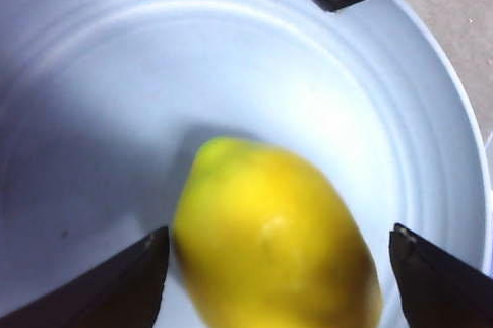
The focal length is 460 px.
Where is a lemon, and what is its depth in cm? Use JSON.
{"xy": [273, 274], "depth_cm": 12.4}
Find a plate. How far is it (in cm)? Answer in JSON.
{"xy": [71, 56], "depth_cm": 19.5}
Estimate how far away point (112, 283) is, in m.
0.096
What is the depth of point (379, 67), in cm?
20.9
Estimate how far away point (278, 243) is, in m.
0.125
